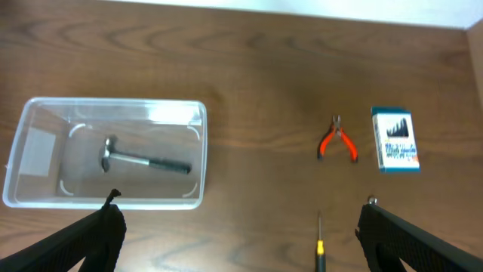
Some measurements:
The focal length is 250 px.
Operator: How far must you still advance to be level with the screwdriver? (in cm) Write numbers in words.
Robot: Twenty-seven centimetres.
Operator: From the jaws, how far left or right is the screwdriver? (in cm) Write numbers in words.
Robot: Right: fifteen centimetres.
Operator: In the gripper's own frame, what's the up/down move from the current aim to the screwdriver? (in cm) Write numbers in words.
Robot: Down: thirty-two centimetres.
